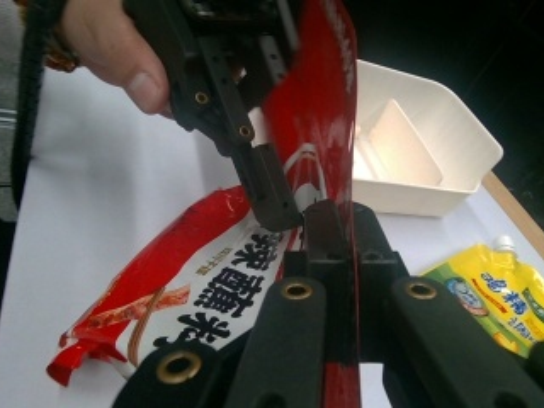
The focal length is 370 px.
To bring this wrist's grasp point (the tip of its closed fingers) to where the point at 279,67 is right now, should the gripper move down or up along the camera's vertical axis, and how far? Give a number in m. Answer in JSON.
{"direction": "up", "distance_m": 0.073}

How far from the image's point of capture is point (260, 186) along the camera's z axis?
6.57 inches

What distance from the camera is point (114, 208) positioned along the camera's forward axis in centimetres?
27.3

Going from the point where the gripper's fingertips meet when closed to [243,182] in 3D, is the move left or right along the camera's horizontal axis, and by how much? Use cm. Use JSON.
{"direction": "left", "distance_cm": 3.1}

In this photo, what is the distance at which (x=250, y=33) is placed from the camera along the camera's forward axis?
0.578 feet

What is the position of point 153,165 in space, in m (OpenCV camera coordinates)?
(-0.096, -0.031, 0.312)

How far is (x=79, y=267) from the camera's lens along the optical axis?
23.7 cm

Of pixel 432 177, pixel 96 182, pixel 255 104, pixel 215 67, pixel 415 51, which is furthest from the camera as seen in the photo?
pixel 415 51

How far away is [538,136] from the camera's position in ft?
4.81

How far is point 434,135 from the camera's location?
425 mm

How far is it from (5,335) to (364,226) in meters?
0.20

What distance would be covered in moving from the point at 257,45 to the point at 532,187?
1.84 metres

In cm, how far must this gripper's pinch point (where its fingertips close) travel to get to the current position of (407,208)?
27.2

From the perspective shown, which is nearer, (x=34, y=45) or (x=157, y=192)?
(x=34, y=45)

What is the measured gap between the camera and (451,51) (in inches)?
52.68

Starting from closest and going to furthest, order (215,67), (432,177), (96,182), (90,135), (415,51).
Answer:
(215,67), (96,182), (90,135), (432,177), (415,51)

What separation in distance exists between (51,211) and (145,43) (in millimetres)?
144

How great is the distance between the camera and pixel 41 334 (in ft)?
0.68

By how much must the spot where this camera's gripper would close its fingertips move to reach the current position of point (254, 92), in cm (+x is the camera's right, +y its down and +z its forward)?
(-2.8, -6.5, 7.9)

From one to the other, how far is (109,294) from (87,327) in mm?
22

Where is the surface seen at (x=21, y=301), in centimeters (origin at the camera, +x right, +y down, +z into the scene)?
(-13.7, 5.4, 21.5)

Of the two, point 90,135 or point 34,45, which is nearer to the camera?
point 34,45

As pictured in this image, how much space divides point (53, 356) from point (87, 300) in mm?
34

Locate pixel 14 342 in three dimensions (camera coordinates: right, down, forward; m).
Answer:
(-0.132, 0.071, 0.201)

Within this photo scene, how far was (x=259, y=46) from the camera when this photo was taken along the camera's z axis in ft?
0.58

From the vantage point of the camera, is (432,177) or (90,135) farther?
(432,177)

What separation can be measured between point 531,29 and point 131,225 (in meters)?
1.82
